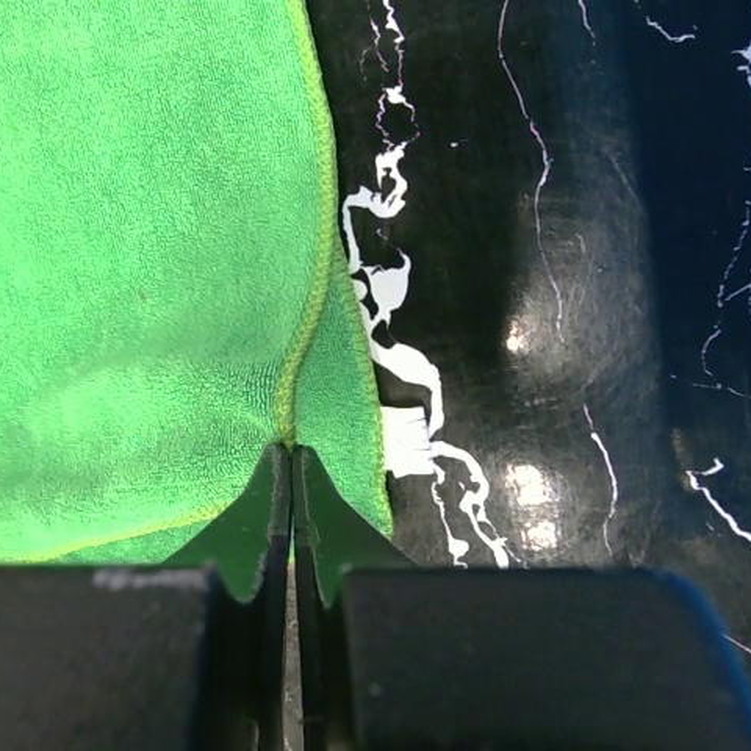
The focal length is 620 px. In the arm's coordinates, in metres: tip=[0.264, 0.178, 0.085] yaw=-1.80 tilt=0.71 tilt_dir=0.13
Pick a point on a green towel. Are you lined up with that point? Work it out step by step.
Green towel: pixel (71, 290)
Where the gripper would land if it went straight down: (351, 396)
Offset right in the image ~ -0.106 m
Offset up in the image ~ 0.036 m
Image right, in the arm's axes = (cos(yaw), sin(yaw)) = (cos(-1.80), sin(-1.80)) = (-0.227, -0.974)
Image up, in the arm's axes = (-sin(yaw), cos(yaw)) = (0.974, -0.227)
Move = offset right * image right + offset up * image up = -0.106 * (-0.227, -0.974) + 0.036 * (0.974, -0.227) = (0.059, 0.095) m
Target = tip + move = (0.264, 0.178) + (0.059, 0.095) = (0.323, 0.273) m
Distance to move = sqrt(0.059**2 + 0.095**2) = 0.112 m
Lined up (within 0.02 m)? 0.112 >= 0.02, so no
